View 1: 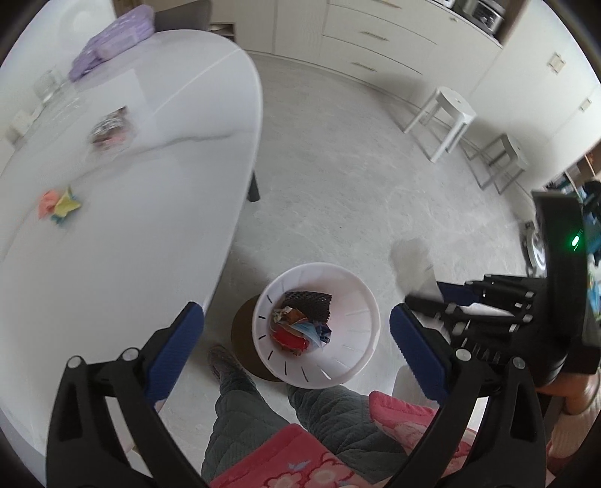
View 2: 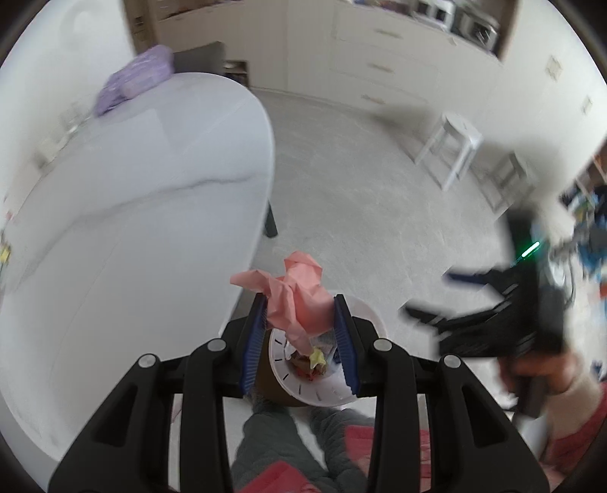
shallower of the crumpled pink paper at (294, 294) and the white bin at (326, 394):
The crumpled pink paper.
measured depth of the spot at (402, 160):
143.9 centimetres.
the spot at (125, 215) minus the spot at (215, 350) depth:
23.9 centimetres.
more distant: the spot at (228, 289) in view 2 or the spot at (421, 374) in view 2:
The spot at (228, 289) in view 2.
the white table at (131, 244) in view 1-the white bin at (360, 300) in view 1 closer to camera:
The white table.
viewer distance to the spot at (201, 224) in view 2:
30.2 centimetres.
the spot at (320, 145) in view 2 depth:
146.3 centimetres.
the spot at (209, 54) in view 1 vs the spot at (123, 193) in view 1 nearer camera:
The spot at (123, 193) in view 1.
